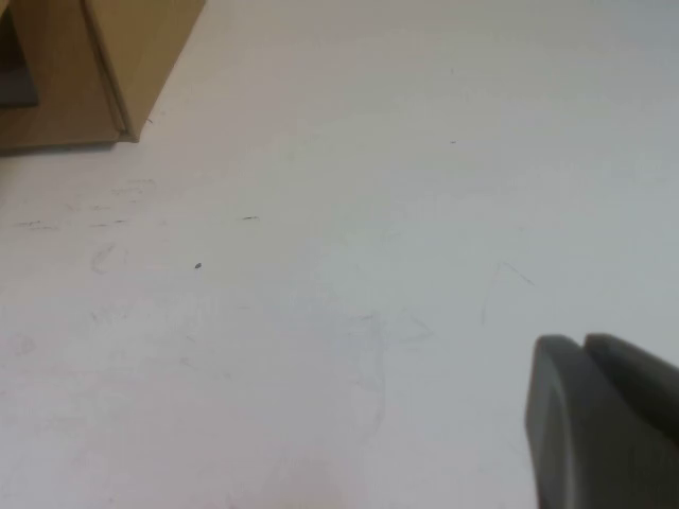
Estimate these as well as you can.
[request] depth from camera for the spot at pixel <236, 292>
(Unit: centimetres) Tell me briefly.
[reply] 32.3 centimetres, roughly.
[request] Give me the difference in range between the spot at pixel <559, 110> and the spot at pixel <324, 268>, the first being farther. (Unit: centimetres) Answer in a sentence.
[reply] Depth difference is 10.3 centimetres.
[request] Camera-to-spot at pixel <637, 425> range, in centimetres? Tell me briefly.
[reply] Approximately 6.9 centimetres.
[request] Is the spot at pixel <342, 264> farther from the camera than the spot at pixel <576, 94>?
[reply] No.
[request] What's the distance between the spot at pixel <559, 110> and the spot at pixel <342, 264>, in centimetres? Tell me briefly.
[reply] Around 20.7 centimetres.
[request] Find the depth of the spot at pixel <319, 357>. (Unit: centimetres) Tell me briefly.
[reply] Estimated at 28.6 centimetres.
